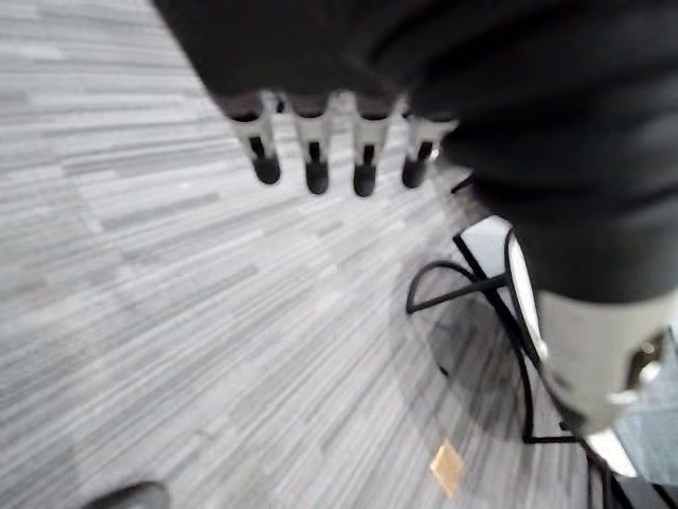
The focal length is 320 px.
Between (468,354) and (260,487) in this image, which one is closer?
(260,487)

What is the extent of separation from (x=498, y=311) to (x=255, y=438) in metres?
1.087

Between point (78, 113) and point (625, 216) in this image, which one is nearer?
point (625, 216)

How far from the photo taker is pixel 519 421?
1079 millimetres

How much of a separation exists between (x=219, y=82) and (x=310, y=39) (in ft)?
0.093

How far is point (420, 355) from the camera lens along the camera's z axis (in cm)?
88.9

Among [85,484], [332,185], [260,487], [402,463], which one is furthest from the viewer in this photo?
[332,185]

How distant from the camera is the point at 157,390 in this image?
0.482m

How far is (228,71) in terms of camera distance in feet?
0.252

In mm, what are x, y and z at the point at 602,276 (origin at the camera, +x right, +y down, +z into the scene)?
(80, 4, 102)

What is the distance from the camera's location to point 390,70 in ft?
0.216

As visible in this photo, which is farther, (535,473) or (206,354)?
(535,473)

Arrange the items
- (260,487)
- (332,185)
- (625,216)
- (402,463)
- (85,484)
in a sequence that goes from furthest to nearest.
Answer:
(332,185) → (402,463) → (260,487) → (85,484) → (625,216)

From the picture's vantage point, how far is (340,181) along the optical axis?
96.5cm

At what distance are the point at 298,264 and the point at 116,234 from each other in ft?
1.142

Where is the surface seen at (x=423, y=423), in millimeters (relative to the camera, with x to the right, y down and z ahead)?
(187, 396, 799)

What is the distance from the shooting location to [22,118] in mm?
506

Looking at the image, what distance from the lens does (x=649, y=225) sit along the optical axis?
8.4cm

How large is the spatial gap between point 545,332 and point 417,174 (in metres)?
0.097

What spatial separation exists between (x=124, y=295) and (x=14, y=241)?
15.4 cm

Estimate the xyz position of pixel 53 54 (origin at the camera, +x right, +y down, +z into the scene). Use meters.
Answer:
(-0.533, -0.380, 0.572)

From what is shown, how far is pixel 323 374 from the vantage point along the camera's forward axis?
0.676 m

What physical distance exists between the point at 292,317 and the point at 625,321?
61.4 centimetres
